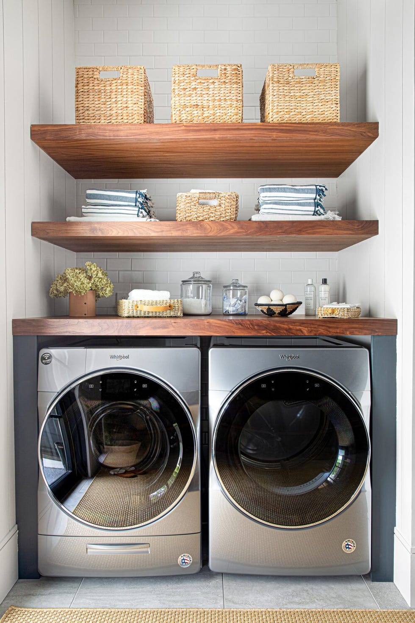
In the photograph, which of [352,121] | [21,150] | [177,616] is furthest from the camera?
[352,121]

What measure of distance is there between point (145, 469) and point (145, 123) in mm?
1406

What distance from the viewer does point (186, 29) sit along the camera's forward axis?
7.49ft

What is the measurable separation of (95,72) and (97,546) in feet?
6.30

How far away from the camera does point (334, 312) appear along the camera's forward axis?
1.65m

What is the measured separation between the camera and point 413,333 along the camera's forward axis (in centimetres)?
145

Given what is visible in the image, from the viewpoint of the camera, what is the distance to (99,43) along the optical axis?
2.29 metres

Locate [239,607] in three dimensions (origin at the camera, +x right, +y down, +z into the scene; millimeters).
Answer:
(110, 1035, 1433)

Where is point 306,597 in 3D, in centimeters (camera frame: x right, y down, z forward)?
(36, 104, 148)

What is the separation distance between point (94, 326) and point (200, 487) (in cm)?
73

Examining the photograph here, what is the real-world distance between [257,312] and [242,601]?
4.33ft

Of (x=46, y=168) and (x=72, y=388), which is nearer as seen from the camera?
(x=72, y=388)

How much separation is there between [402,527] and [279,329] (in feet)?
2.79

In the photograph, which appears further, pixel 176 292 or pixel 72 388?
pixel 176 292

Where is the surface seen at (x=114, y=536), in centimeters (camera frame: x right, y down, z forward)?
(-35, 84, 153)

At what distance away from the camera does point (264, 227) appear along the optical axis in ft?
5.62

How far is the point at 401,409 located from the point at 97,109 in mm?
1729

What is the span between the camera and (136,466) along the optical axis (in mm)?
1529

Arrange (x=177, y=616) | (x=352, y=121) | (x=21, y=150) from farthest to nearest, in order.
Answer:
(x=352, y=121) > (x=21, y=150) > (x=177, y=616)

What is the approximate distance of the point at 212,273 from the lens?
7.47ft

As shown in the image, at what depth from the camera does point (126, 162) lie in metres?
2.01

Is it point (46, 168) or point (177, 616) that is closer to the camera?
point (177, 616)

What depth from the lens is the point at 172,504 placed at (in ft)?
5.05
